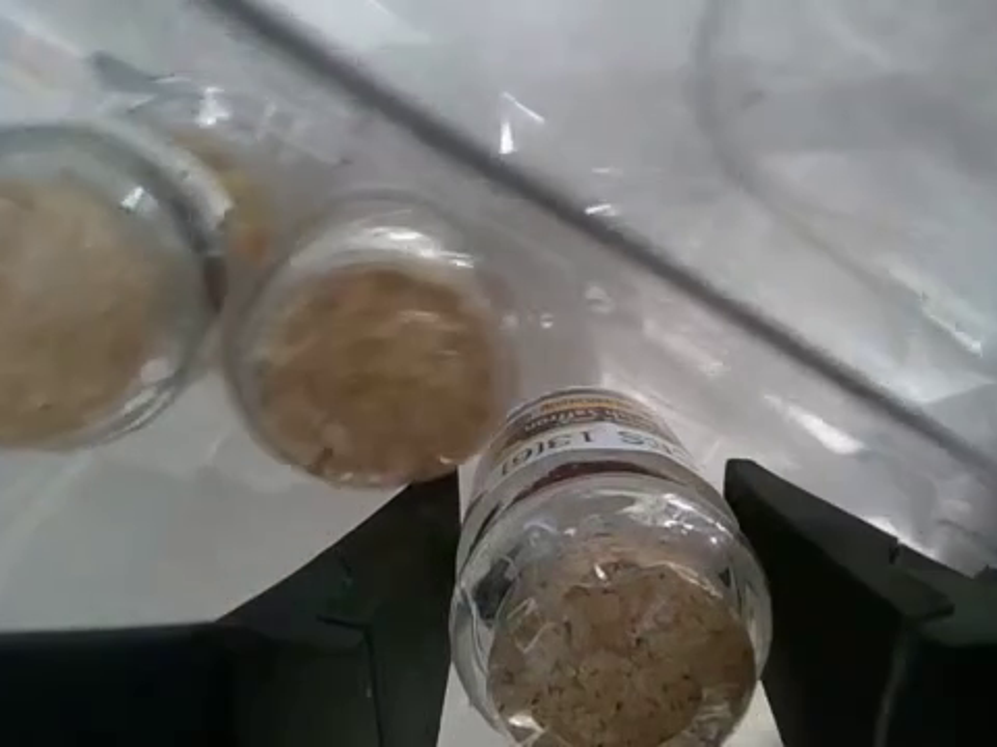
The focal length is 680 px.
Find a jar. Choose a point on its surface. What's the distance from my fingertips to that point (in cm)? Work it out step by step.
Where the fingertips would meet: at (596, 490), depth ~ 10.9 cm
Jar: at (609, 615), depth ~ 7.8 cm
Forward = object depth - fingertip depth = 7.8 - 10.9 = -3.1 cm
Right of the fingertips ~ -0.1 cm
Down from the fingertips ~ 0.9 cm
Straight-line distance = sqrt(forward**2 + right**2 + down**2) = sqrt((-3.1)**2 + (-0.1)**2 + 0.9**2) = 3.2 cm
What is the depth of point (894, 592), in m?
0.064
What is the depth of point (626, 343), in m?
0.159
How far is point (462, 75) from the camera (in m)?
0.133
